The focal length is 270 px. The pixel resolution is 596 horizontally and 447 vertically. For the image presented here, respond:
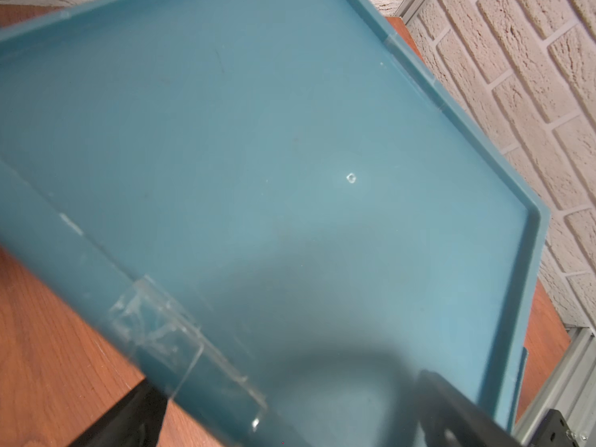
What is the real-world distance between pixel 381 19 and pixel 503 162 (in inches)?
4.37

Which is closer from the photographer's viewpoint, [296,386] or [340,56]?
[296,386]

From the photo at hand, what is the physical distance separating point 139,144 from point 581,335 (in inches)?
30.59

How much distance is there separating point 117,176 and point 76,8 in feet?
0.201

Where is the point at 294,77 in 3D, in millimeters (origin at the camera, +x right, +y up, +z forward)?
(-2, 65, 129)

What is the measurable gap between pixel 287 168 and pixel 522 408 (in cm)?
55.6

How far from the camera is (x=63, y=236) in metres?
0.067

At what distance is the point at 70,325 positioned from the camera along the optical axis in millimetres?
238

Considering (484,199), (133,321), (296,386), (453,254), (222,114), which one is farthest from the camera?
(484,199)

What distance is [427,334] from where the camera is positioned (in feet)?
0.367

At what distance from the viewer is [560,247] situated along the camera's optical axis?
0.523 meters

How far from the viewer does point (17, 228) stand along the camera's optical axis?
0.063m

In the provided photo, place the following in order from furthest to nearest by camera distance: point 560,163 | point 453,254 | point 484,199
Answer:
point 560,163 → point 484,199 → point 453,254

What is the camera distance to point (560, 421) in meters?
0.400

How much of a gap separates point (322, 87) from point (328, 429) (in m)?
0.135

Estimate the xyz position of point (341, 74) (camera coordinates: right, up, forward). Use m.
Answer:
(0.023, 0.074, 0.144)

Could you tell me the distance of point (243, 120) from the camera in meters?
0.110

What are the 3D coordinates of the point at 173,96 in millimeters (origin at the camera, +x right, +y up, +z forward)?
(-47, 45, 101)

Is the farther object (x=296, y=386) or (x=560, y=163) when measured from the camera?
(x=560, y=163)

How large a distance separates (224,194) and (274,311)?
1.66 inches

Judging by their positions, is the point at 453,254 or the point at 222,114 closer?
the point at 222,114

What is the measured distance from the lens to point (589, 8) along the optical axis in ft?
1.325

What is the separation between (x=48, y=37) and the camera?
0.088 metres
